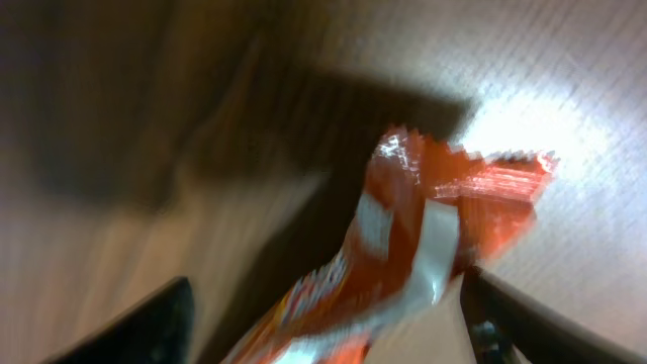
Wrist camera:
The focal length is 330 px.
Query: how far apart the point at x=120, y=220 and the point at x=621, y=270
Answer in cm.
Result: 19.7
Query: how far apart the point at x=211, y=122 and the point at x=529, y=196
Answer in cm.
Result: 9.2
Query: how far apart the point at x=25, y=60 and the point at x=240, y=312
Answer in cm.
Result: 11.4
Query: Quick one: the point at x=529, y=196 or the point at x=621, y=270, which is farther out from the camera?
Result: point at x=621, y=270
